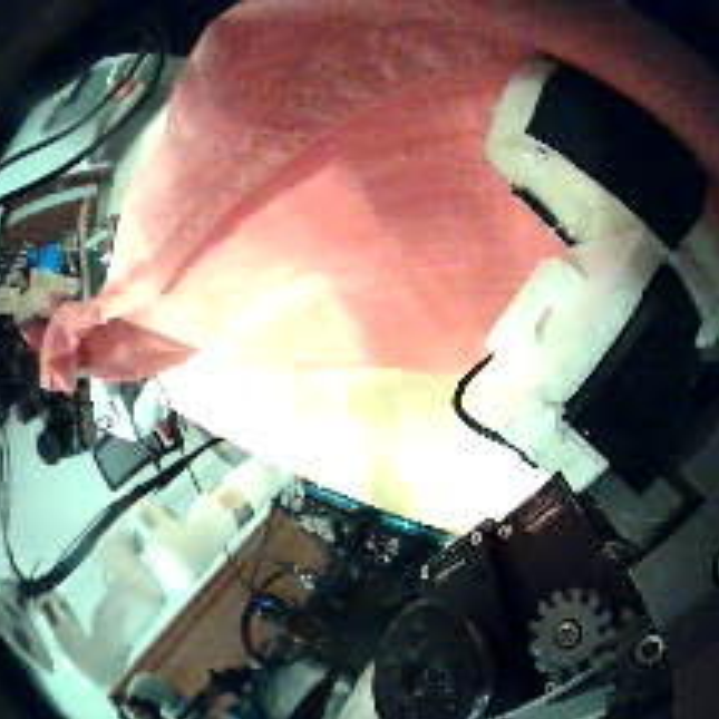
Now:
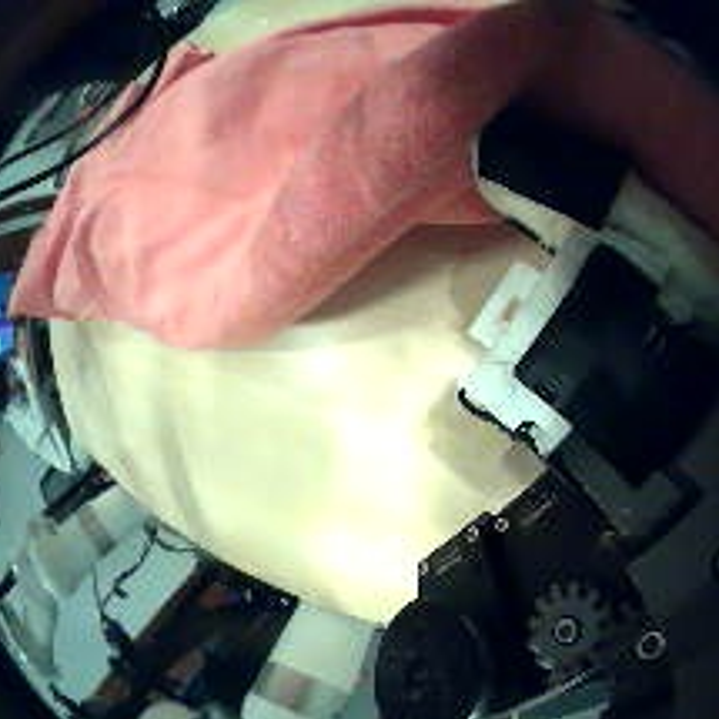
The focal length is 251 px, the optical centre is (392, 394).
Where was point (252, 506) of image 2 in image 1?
[500, 469]
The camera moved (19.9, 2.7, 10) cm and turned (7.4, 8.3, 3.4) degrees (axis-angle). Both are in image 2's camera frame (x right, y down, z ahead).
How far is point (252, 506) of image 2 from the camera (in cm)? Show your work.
In image 1: (500, 469)
Lens distortion: too large to triangulate
Depth by eye ~ 17.0 cm
